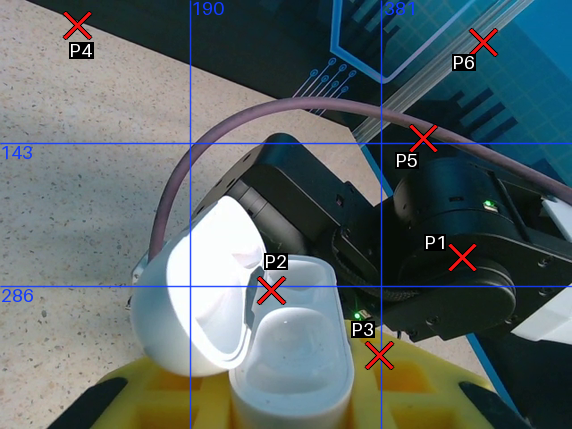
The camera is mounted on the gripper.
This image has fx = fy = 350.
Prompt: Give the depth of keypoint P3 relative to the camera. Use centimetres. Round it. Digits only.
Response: 7

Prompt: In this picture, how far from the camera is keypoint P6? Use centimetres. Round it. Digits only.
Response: 76

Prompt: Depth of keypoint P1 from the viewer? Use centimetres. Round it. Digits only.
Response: 15

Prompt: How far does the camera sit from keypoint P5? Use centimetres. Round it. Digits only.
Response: 86

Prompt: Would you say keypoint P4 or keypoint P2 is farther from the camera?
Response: keypoint P4

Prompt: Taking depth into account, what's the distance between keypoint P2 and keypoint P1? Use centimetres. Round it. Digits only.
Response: 10

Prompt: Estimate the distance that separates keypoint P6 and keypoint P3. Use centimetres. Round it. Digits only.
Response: 91

